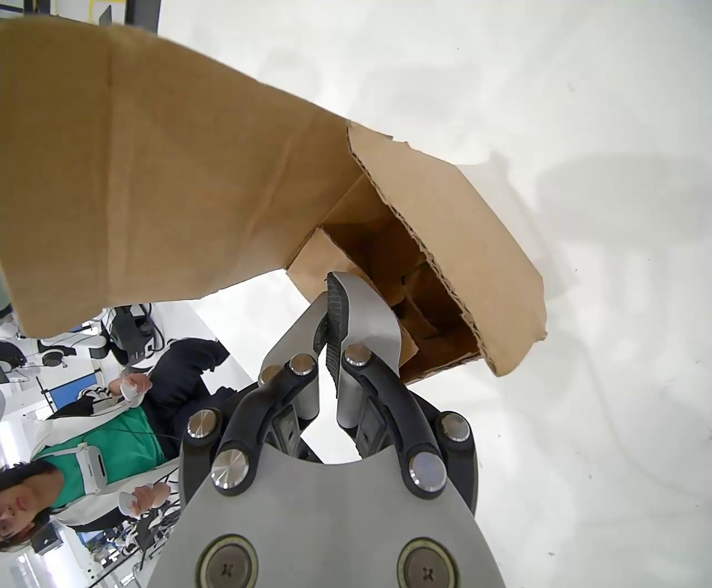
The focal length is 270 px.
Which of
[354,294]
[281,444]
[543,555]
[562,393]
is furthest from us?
[543,555]

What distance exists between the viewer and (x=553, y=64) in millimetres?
111

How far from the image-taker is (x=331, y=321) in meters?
0.11

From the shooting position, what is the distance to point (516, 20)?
0.11m

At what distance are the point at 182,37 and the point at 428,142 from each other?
0.970ft

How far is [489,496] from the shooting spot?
188 mm

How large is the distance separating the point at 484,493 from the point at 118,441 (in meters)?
1.20

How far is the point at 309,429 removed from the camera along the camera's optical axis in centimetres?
30.6

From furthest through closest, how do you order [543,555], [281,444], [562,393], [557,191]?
[543,555] → [562,393] → [557,191] → [281,444]

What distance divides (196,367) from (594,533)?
1.12 m

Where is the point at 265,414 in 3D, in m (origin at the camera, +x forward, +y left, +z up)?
(0.067, 0.019, -0.033)

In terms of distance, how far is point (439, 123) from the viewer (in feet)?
0.49

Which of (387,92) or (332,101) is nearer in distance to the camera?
(387,92)

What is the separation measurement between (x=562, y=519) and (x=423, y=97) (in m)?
0.29

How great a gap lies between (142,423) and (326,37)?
4.007ft

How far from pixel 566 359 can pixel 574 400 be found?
26 mm

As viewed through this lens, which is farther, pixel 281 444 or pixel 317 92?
pixel 317 92

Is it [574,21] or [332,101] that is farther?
[332,101]

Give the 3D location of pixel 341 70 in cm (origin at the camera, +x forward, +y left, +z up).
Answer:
(17.4, -0.1, 14.5)

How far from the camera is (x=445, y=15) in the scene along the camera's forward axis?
130 mm

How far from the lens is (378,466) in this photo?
5.8 centimetres

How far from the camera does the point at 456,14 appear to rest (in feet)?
0.42

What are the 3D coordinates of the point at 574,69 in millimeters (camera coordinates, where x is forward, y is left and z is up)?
(106, -108, 99)
